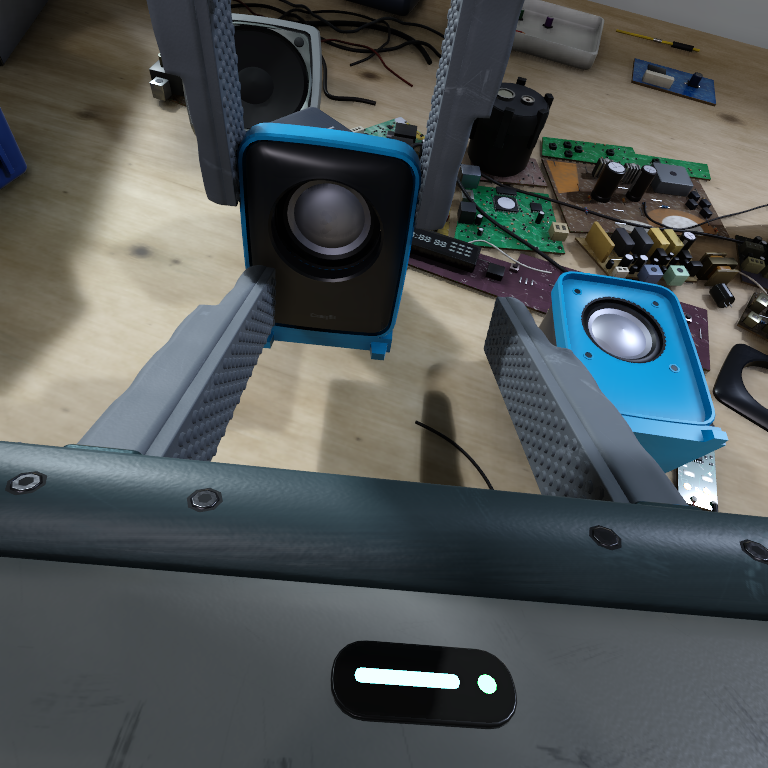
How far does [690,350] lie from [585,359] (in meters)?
0.055

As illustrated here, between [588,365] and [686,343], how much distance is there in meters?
0.057

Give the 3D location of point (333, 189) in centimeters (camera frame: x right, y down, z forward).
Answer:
(-1.9, -7.3, 19.2)

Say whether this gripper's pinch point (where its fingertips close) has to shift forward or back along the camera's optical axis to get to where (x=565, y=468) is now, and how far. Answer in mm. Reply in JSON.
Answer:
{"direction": "back", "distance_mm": 82}

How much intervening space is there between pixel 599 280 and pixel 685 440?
9.6 centimetres

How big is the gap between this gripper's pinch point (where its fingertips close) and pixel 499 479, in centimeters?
11.5

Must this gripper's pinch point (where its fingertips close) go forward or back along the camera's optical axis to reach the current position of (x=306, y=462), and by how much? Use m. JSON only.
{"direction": "forward", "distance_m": 0.050}

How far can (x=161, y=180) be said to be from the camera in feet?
1.194

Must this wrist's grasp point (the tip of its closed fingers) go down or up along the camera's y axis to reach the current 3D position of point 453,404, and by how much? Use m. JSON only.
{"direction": "down", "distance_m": 0.041}

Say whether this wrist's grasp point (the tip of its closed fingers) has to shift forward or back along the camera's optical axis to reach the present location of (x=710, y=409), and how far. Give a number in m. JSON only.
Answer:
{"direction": "forward", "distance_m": 0.021}

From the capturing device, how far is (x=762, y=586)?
7.1 cm

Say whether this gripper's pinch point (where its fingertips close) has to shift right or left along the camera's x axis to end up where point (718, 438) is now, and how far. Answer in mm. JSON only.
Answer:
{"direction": "right", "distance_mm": 139}

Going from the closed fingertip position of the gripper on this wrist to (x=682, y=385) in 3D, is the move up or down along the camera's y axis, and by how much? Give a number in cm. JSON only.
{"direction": "down", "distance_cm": 3.1}

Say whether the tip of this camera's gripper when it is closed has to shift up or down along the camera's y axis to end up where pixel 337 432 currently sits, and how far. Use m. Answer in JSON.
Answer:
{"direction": "down", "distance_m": 0.055}

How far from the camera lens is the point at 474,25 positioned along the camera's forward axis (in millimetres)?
135

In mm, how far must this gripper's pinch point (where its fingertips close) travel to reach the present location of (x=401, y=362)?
94

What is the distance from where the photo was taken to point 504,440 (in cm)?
27.7

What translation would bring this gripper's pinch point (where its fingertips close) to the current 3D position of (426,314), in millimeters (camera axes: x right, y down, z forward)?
(27, -14, 116)

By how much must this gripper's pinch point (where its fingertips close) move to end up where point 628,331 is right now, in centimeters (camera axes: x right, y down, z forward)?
(12.2, 0.4, 4.8)

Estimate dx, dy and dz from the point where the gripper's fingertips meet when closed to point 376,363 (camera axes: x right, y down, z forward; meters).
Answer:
(-0.004, 0.018, 0.090)
